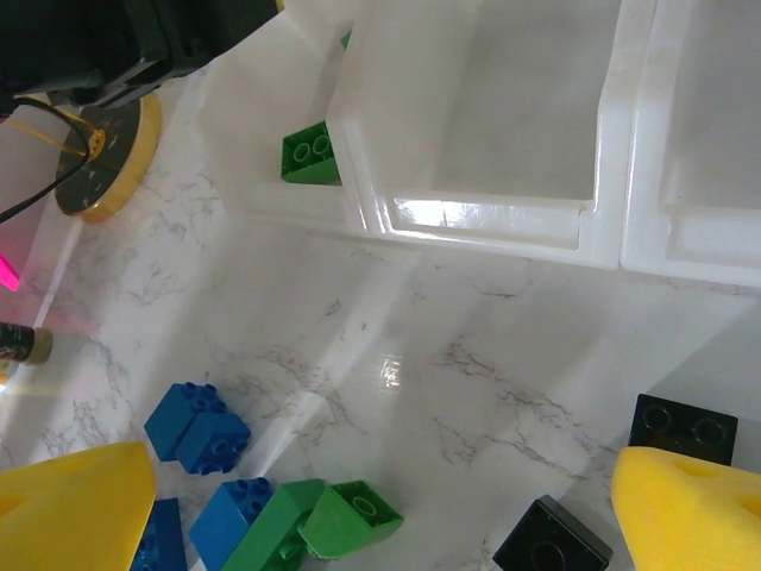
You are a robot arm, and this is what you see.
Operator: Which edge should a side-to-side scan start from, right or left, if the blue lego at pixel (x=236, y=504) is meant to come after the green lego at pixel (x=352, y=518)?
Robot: Right
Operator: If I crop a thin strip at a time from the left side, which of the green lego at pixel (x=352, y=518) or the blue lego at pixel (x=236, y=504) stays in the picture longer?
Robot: The green lego
